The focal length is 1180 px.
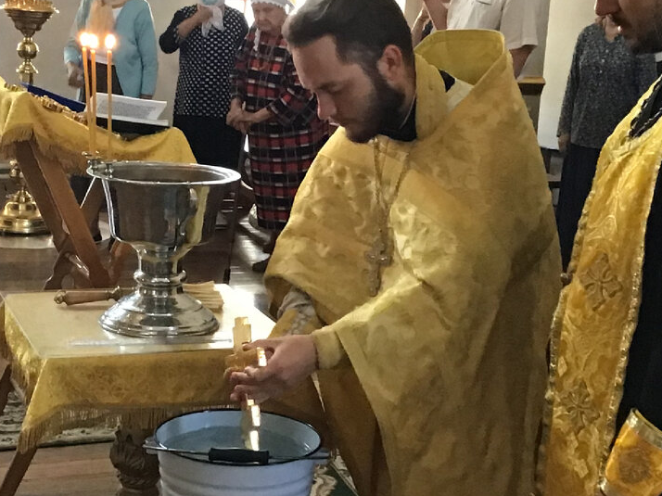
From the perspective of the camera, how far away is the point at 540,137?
318 inches

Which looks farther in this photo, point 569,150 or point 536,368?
point 569,150

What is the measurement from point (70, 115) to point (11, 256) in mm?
2650

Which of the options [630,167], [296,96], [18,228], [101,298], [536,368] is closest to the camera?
[630,167]

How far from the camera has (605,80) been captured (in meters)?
5.30

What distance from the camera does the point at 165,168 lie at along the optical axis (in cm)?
232

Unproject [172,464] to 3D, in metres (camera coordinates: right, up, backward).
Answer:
(-0.26, -0.35, -1.91)

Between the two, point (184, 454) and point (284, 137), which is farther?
point (284, 137)

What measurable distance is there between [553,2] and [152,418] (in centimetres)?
662

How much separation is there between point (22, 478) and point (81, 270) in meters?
0.70

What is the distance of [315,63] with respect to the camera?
74.7 inches

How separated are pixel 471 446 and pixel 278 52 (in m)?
3.75

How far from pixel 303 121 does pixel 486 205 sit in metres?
3.63

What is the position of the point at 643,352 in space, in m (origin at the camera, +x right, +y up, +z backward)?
(0.42, -0.14, -1.60)

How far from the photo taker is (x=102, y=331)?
86.1 inches

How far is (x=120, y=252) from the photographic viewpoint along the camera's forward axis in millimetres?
3041

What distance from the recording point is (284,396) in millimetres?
2113

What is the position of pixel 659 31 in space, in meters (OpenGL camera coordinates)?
(0.43, 0.28, -1.55)

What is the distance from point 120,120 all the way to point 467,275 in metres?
1.85

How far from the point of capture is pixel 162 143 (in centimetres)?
387

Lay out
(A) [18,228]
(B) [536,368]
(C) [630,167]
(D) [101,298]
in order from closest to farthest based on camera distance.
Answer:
(C) [630,167] → (B) [536,368] → (D) [101,298] → (A) [18,228]

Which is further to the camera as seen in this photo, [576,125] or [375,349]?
[576,125]

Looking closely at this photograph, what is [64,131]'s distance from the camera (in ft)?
11.8
